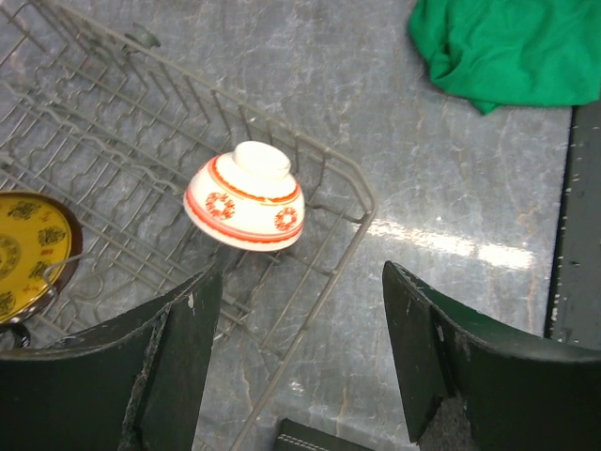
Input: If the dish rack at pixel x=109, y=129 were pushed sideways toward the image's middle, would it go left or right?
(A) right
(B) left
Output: A
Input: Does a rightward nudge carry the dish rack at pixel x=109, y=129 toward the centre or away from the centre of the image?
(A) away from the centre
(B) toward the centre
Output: B
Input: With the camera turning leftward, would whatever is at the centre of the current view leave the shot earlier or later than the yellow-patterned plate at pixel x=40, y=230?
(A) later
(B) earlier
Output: B
